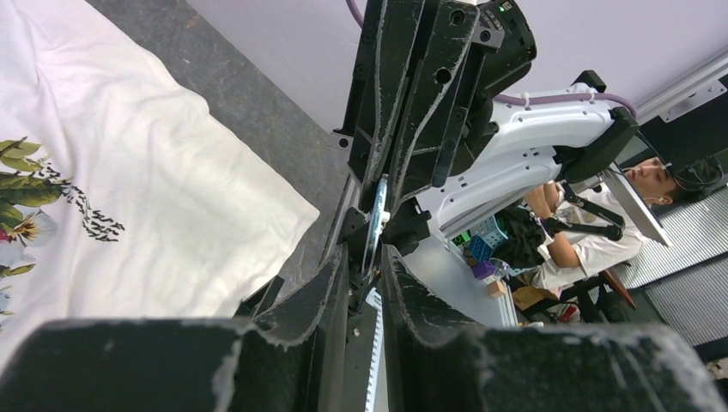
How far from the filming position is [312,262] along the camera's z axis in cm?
52.7

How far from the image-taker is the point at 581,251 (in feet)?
5.064

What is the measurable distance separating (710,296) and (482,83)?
4580 millimetres

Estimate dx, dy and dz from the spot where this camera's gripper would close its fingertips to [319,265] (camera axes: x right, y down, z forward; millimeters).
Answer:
(-70, 65, 385)

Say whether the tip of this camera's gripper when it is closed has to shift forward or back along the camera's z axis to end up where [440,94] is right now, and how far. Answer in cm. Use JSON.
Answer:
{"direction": "forward", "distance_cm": 3.3}

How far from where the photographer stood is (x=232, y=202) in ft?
1.552

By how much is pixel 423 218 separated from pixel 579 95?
232 mm

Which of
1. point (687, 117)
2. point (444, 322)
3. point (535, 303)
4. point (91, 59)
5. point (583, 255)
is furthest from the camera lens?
point (535, 303)

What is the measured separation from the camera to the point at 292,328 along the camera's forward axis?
71 mm

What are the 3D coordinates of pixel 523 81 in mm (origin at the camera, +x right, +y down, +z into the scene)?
(293, -241, 705)

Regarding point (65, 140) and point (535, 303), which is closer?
point (65, 140)

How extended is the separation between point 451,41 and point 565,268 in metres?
1.652

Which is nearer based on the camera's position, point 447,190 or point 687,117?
point 447,190

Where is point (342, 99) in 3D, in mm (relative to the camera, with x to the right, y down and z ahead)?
(-57, -221, 766)

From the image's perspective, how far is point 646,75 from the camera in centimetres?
67.8

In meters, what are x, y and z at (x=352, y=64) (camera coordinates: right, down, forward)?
(-0.034, -0.280, 0.728)

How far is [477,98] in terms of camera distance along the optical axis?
301 millimetres

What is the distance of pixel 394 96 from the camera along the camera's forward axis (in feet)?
0.587

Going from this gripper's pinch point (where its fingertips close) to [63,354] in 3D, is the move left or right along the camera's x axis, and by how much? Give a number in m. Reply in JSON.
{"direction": "left", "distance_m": 0.024}

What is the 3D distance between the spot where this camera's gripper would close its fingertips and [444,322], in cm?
7.8

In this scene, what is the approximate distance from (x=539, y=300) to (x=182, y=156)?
355.8 cm

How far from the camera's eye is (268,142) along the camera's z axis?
60.4cm

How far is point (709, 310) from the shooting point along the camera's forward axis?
3435 millimetres

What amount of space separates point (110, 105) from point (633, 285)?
4741 mm

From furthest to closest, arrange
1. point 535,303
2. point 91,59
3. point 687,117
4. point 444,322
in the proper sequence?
1. point 535,303
2. point 687,117
3. point 91,59
4. point 444,322

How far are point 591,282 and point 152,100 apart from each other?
4.029 m
